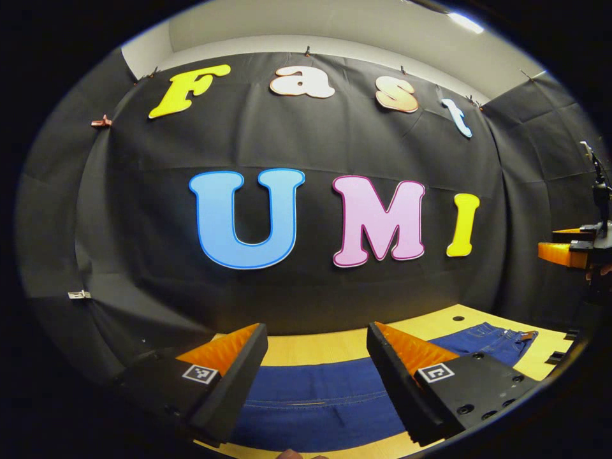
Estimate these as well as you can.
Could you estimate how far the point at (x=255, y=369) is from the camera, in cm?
9.6 centimeters.
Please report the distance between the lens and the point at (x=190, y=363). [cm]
6.6 centimeters.
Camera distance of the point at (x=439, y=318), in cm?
60.4 centimeters.
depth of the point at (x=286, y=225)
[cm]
54.6 centimeters.
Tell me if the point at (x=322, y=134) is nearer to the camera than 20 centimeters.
No.
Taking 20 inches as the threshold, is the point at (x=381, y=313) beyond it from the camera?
Yes.
